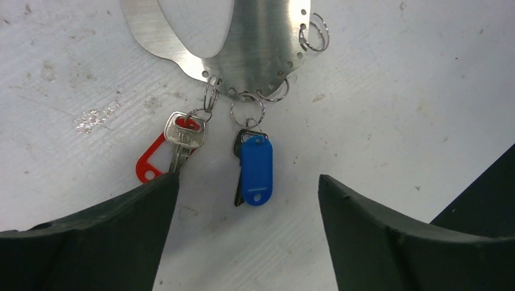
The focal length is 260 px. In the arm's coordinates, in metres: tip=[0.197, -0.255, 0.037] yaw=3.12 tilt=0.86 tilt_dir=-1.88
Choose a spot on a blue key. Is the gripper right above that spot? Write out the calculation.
Blue key: pixel (256, 157)
Going straight down, the gripper lands at: (235, 170)
Error right in the picture ≈ 0.013 m
Error up in the picture ≈ 0.009 m
Picture right, in the arm's axes = (cos(yaw), sin(yaw)) = (cos(3.12), sin(3.12)) = (-1.000, 0.022)
Picture up, in the arm's axes = (-sin(yaw), cos(yaw)) = (-0.022, -1.000)
Move = error right × picture right + error up × picture up = 0.013 × (-1.000, 0.022) + 0.009 × (-0.022, -1.000) = (-0.013, -0.009) m
Target = tip + move = (0.197, -0.255) + (-0.013, -0.009) = (0.184, -0.264) m
Length of the move = √((-0.013)² + (-0.009)²) = 0.016 m
Lined up (within 0.02 m)? 0.016 < 0.02, so yes
